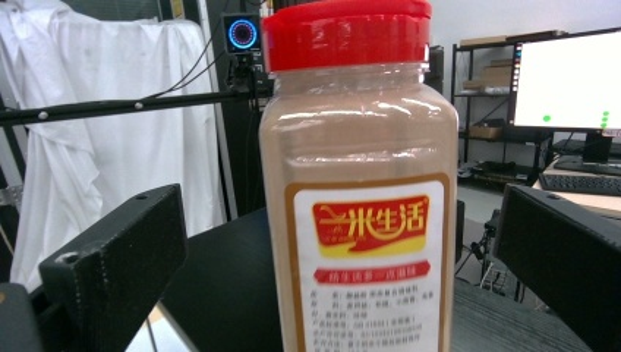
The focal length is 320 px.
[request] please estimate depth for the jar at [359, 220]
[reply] 0.105 m.
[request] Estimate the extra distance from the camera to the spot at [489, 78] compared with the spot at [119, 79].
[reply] 1.011 m.
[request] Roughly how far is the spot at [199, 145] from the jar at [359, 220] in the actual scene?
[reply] 1.837 m.
